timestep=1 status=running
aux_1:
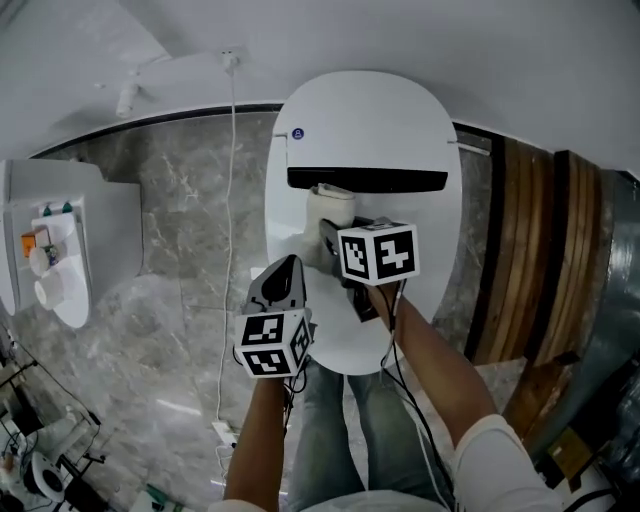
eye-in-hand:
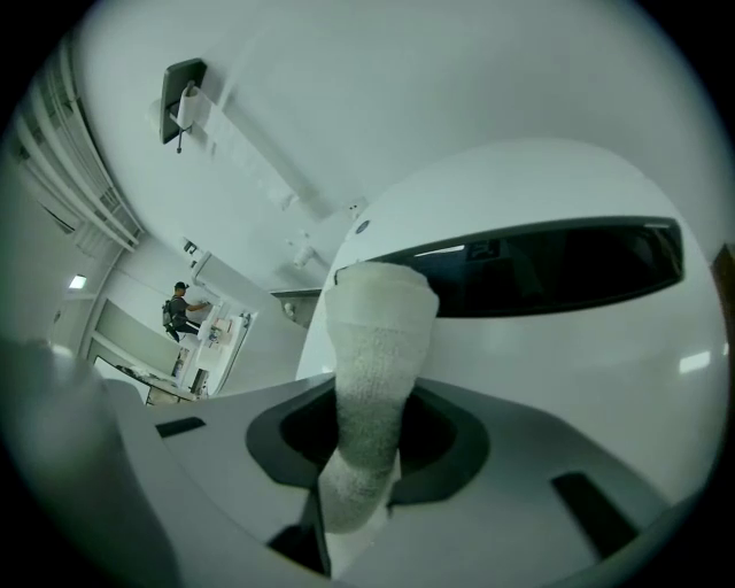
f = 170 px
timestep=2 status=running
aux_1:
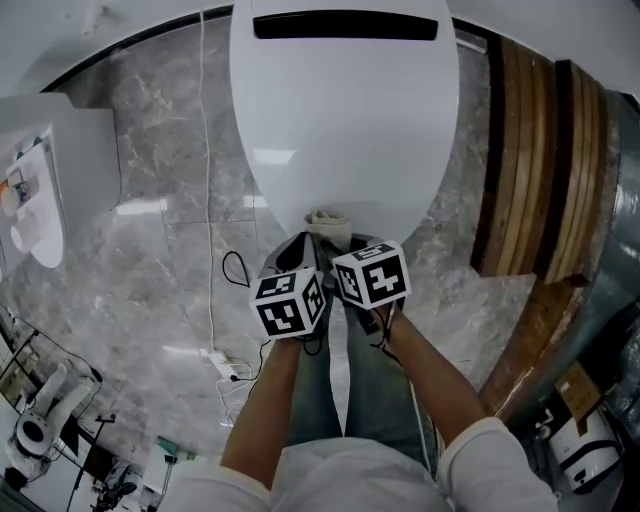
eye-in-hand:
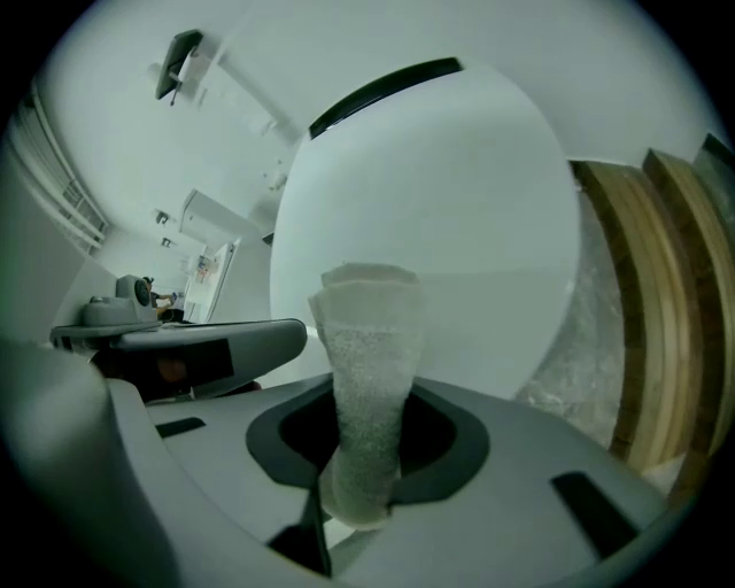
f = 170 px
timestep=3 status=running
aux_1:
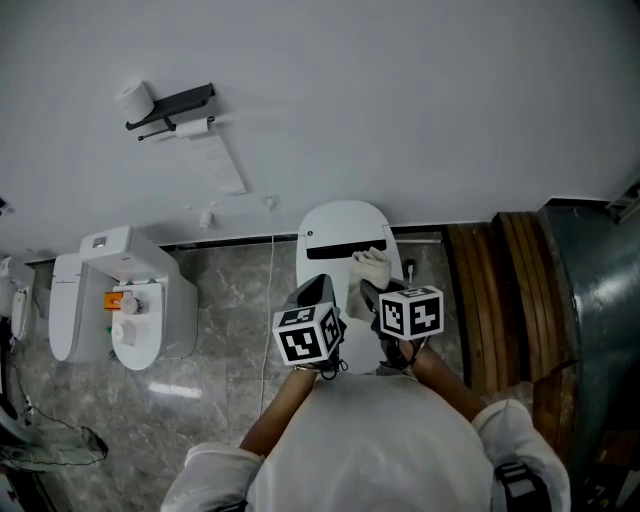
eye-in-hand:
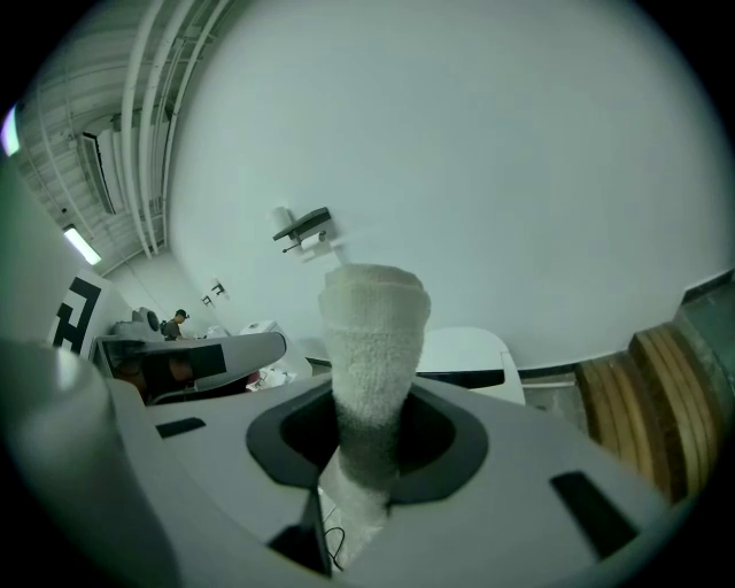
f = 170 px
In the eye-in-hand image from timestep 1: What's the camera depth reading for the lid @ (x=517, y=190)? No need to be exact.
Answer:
approx. 99 millimeters
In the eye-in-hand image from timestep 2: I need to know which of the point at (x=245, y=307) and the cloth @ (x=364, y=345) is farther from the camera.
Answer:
the point at (x=245, y=307)
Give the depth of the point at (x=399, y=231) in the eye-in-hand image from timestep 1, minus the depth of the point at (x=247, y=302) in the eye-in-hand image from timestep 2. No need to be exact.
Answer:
-618 millimeters
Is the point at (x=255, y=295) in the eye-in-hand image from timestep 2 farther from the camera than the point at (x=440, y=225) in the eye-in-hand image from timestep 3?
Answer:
yes
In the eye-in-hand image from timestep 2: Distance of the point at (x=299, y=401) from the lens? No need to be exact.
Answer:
approx. 65 millimeters
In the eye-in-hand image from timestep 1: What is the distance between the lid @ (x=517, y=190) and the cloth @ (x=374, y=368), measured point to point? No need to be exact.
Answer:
approx. 161 millimeters
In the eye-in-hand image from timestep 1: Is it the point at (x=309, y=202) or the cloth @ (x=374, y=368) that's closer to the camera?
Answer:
the cloth @ (x=374, y=368)
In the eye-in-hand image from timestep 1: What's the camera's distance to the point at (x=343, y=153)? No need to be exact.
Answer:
approx. 317 millimeters
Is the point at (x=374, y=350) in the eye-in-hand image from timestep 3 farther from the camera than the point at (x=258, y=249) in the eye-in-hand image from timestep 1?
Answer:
no
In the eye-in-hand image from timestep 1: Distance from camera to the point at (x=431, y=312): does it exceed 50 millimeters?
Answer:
yes
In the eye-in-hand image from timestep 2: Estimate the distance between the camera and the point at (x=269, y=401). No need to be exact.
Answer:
approx. 60 millimeters
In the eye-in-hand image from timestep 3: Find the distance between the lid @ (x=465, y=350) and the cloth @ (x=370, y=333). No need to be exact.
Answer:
approx. 533 millimeters
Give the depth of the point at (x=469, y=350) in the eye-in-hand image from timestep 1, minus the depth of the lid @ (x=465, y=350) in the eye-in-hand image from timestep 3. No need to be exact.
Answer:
-386 millimeters
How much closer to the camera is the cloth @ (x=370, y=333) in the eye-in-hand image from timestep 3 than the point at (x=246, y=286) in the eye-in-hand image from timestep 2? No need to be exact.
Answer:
696 millimeters
